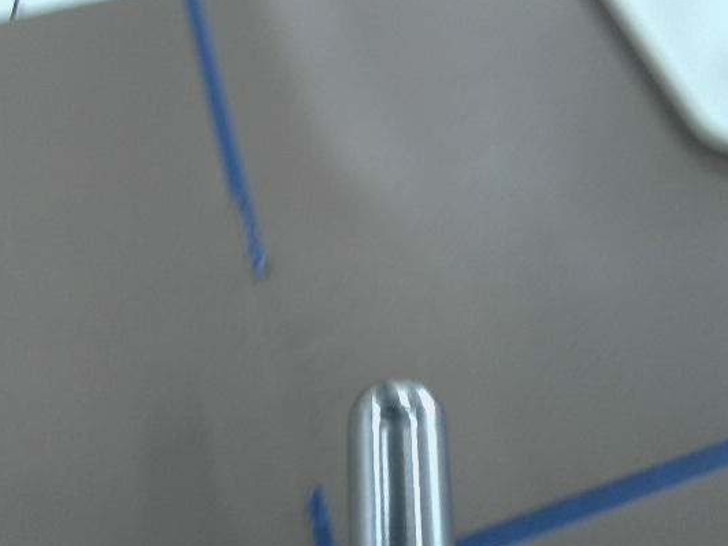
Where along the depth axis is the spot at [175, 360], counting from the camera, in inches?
About 11.6 inches.

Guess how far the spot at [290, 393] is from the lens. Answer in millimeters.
About 285 millimeters.

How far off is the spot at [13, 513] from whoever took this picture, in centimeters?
About 26.0 centimeters.

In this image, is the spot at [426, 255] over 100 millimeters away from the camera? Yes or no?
Yes.

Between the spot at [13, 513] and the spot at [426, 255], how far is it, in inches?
About 8.5 inches.

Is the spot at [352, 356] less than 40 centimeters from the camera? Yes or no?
Yes.

